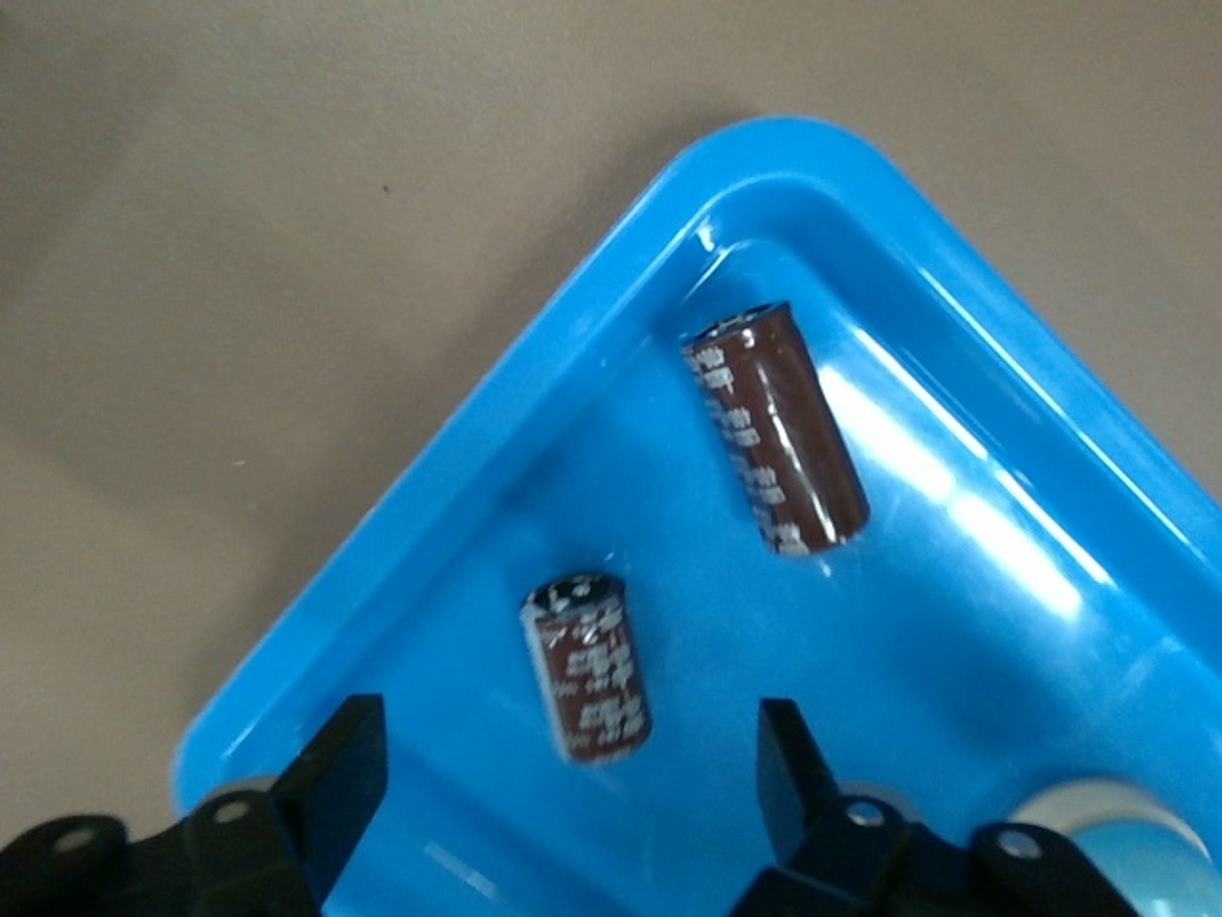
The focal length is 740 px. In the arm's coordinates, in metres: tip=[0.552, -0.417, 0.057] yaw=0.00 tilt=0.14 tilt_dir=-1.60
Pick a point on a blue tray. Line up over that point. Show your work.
Blue tray: at (1012, 639)
Spot straight below the gripper: (579, 668)
Error right in the picture: about 0.130 m
Error up in the picture: about -0.007 m (measured in the arm's xy plane; from this camera angle, the point appears above the landing spot)
Picture right, in the arm's axes = (cos(yaw), sin(yaw)) = (cos(0.00), sin(0.00)) = (1.000, 0.000)
Picture up, in the arm's axes = (-sin(yaw), cos(yaw)) = (0.000, 1.000)
Move = error right * picture right + error up * picture up = 0.130 * (1.000, 0.000) + (-0.007) * (0.000, 1.000) = (0.130, -0.007) m
Goal = tip + move = (0.552, -0.417) + (0.130, -0.007) = (0.682, -0.424) m
Distance to move = sqrt(0.130^2 + (-0.007)^2) = 0.130 m
Lined up already (within 0.02 m)? 0.130 >= 0.02, so no
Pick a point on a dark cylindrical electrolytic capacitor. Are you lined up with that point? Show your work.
Dark cylindrical electrolytic capacitor: at (753, 367)
Spot straight below the gripper: (579, 668)
Error right in the picture: about 0.044 m
Error up in the picture: about 0.079 m
Picture right, in the arm's axes = (cos(yaw), sin(yaw)) = (cos(0.00), sin(0.00)) = (1.000, 0.000)
Picture up, in the arm's axes = (-sin(yaw), cos(yaw)) = (0.000, 1.000)
Move = error right * picture right + error up * picture up = 0.044 * (1.000, 0.000) + 0.079 * (0.000, 1.000) = (0.044, 0.079) m
Goal = tip + move = (0.552, -0.417) + (0.044, 0.079) = (0.596, -0.338) m
Distance to move = sqrt(0.044^2 + 0.079^2) = 0.090 m
Lined up (within 0.02 m)? 0.090 >= 0.02, so no
